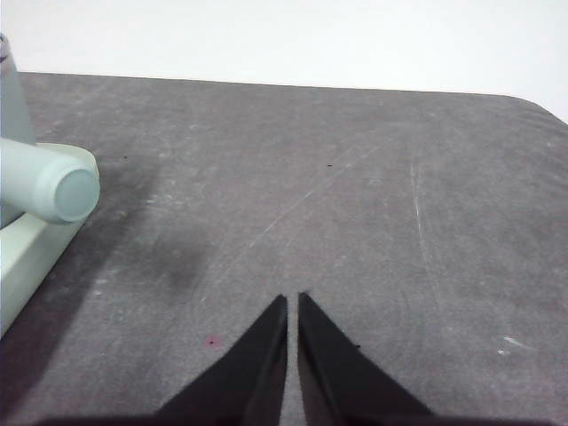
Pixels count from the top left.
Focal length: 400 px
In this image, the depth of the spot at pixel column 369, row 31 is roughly 642 mm.
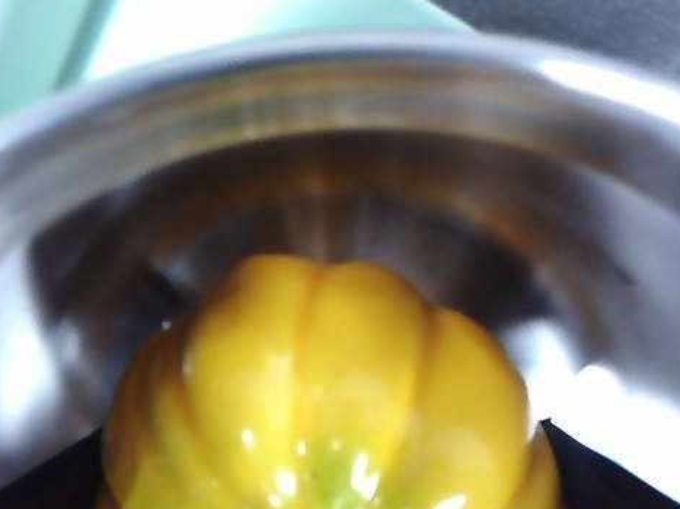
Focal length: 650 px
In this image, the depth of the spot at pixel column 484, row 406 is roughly 93 mm.
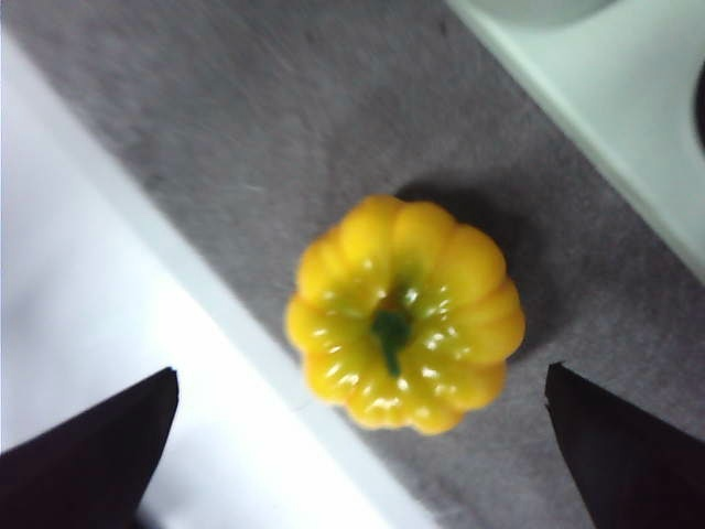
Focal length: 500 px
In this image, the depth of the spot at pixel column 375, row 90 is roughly 190 mm.
